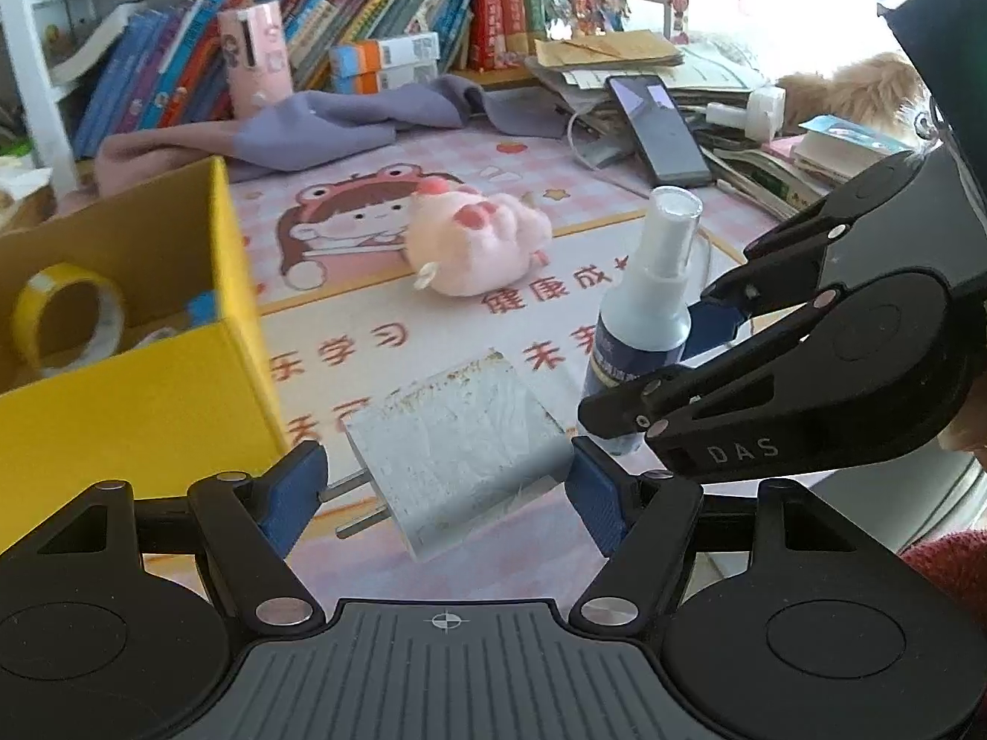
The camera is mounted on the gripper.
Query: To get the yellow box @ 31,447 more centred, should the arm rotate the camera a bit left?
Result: yes
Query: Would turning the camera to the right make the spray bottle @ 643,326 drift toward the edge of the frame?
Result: no
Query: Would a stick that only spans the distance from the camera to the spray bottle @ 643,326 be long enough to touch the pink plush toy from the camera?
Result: no
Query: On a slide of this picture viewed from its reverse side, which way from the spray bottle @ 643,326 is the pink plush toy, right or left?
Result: right
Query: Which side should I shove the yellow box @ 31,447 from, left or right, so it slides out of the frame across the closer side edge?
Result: right
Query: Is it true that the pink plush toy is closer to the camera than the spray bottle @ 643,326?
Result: no
